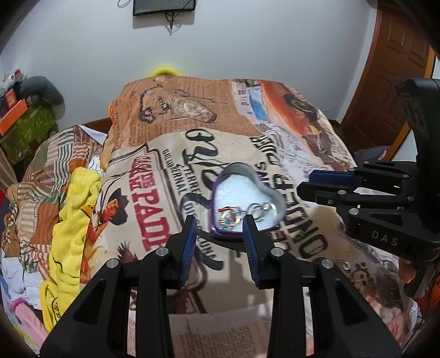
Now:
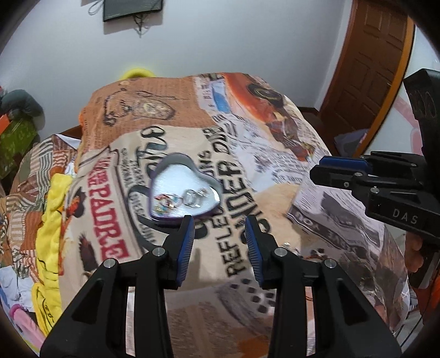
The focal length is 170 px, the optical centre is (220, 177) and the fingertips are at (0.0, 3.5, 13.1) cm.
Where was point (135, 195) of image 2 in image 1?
[189, 205]
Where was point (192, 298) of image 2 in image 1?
[256, 314]
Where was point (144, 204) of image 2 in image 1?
[201, 215]
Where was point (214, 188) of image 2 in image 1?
[274, 202]
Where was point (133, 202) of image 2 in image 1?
[187, 211]
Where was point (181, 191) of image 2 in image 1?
[245, 204]
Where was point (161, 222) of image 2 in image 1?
[223, 237]
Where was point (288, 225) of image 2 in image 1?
[339, 240]
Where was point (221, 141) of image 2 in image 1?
[272, 152]
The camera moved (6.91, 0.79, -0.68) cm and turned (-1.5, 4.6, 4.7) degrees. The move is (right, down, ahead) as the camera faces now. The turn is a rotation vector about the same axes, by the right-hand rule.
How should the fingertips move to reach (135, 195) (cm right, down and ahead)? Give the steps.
Same point in image 1: (189, 205)
Lens distortion: too large to triangulate
Depth ≈ 22.4 cm
Right of the camera ≈ -12.4 cm
Down from the camera ≈ 2.7 cm
Offset = (right, down, depth) - fingertips = (-12.4, 2.7, 22.4) - (0.0, 3.5, 13.1) = (-12.4, -0.8, 9.3) cm
Would the fingertips close on that exact spot? no
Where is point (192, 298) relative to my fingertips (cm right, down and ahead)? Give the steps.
Same point in image 1: (256, 314)
Lens distortion: too large to triangulate
Depth ≈ 14.8 cm
Right of the camera ≈ -3.0 cm
Down from the camera ≈ 13.2 cm
Offset = (right, down, depth) - fingertips = (-3.0, 13.2, 14.8) - (0.0, 3.5, 13.1) = (-3.0, 9.7, 1.7) cm
Would the fingertips close on that exact spot? no
